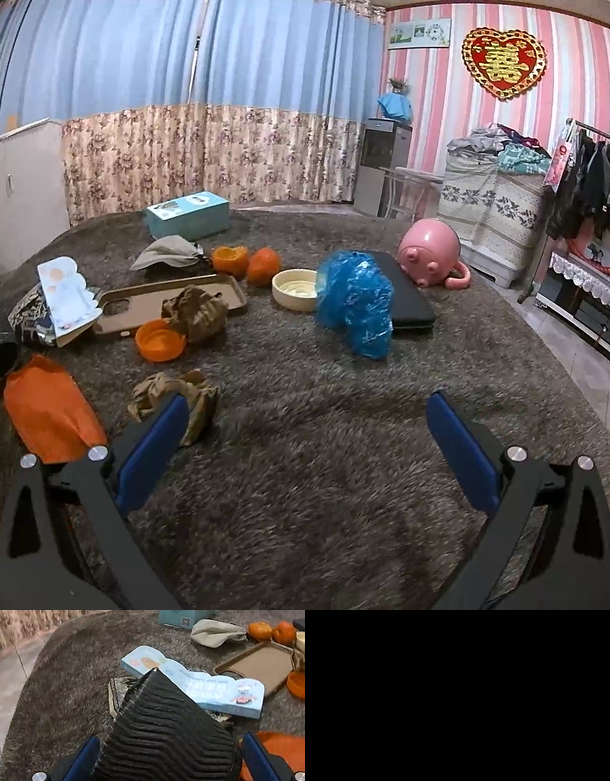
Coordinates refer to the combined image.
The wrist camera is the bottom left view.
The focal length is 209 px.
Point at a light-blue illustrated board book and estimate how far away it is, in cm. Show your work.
Pixel: (203, 682)
Endpoints: (121, 660), (262, 704)
Size in the image = sqrt((262 - 121)^2 + (704 - 660)^2) = 148 px
Real size ≈ 14.0 cm
Depth = focal length * real size / size in the image = 209 * 14.0 / 148 = 19.8 cm
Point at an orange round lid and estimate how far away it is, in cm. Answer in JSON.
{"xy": [302, 684], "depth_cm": 20.5}
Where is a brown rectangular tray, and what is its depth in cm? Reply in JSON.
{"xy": [257, 666], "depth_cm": 25.6}
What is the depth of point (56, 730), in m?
0.17
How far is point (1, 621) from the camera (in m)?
1.49
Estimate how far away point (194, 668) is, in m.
0.26
